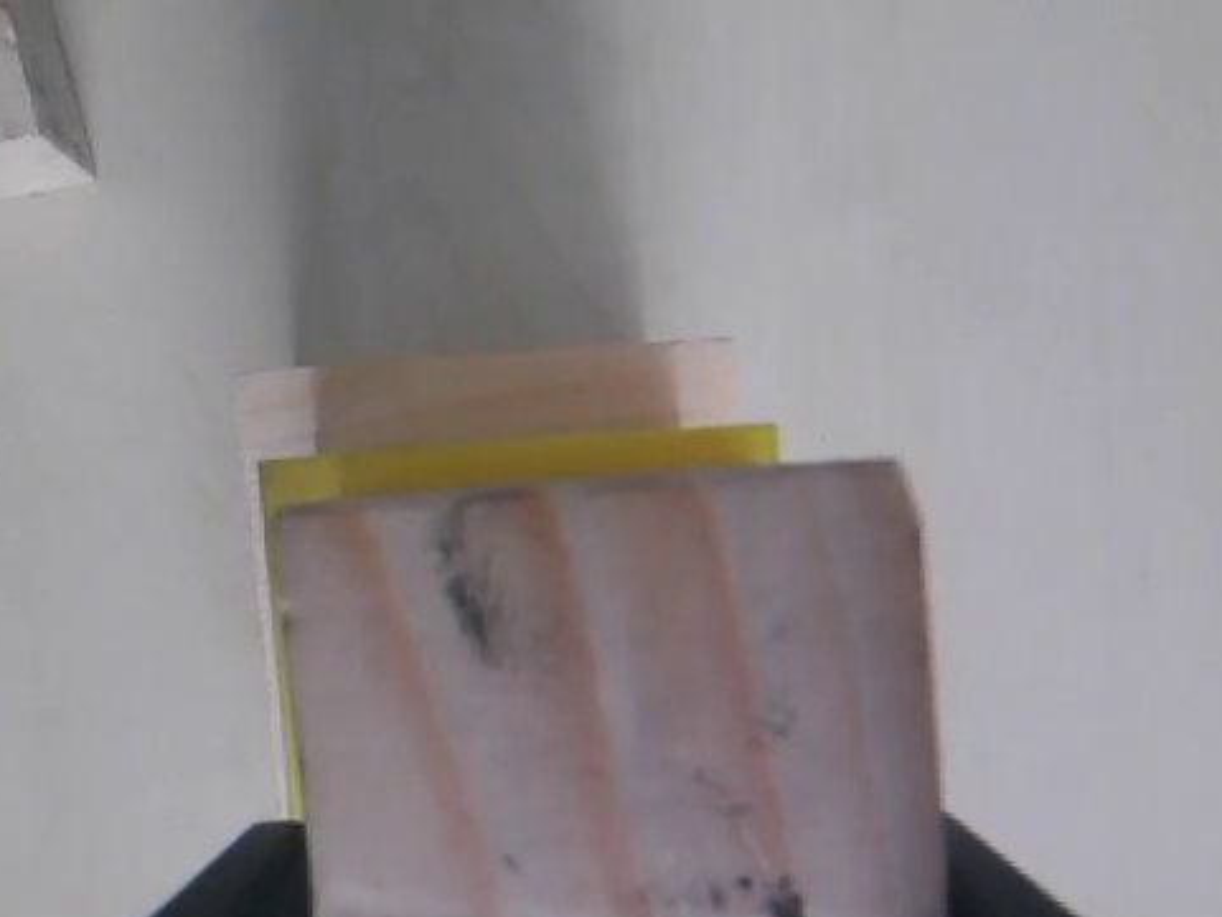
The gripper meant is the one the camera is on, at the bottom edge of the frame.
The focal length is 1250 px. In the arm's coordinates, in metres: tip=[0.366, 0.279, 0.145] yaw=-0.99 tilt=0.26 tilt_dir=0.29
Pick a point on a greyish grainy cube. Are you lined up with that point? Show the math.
Greyish grainy cube: at (616, 801)
Where the gripper would land: (603, 914)
Error right in the picture: about -0.001 m
Error up in the picture: about 0.016 m
Picture right, in the arm's axes = (cos(yaw), sin(yaw)) = (cos(-0.99), sin(-0.99)) = (0.549, -0.836)
Picture up, in the arm's axes = (-sin(yaw), cos(yaw)) = (0.836, 0.549)
Move = error right * picture right + error up * picture up = -0.001 * (0.549, -0.836) + 0.016 * (0.836, 0.549) = (0.013, 0.010) m
New position = tip + move = (0.366, 0.279) + (0.013, 0.010) = (0.379, 0.289) m
Length of the move = sqrt(0.013^2 + 0.010^2) = 0.016 m
Lined up (within 0.02 m)? 0.016 < 0.02, so yes
